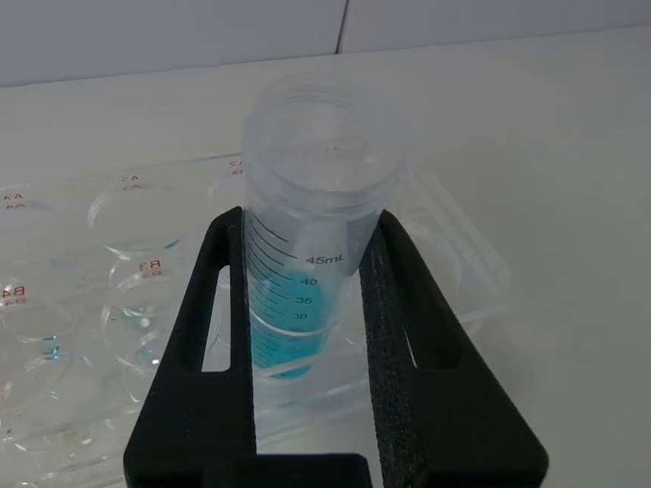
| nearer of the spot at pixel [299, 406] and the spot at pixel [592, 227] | The spot at pixel [299, 406]. |
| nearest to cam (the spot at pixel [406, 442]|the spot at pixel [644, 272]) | The spot at pixel [406, 442]. |
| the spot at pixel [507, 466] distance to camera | 0.067 metres. |
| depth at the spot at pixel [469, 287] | 0.250 metres. |
